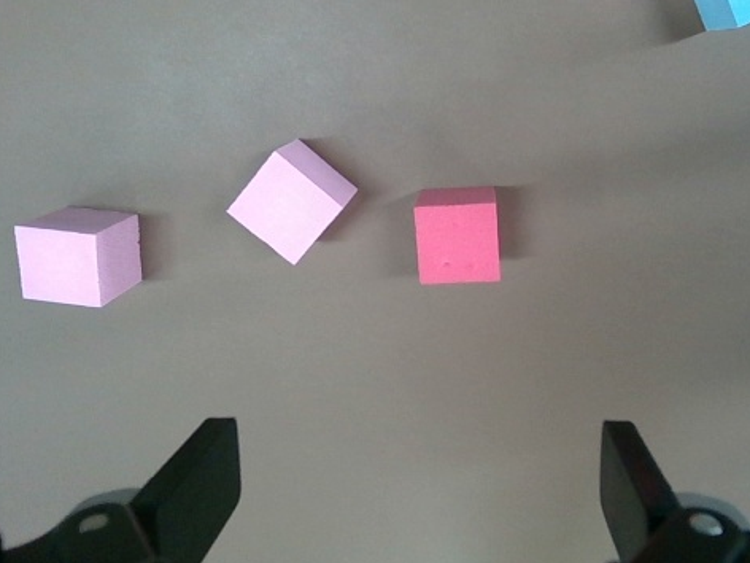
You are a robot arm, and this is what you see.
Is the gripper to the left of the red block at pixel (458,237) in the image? Yes.
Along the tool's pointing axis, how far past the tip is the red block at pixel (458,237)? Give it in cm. Only counting the approach direction, the red block at pixel (458,237) is forward of the fingertip plane by 28.8 centimetres.
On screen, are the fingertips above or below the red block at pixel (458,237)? The fingertips appear below the red block at pixel (458,237) in the 2D image.
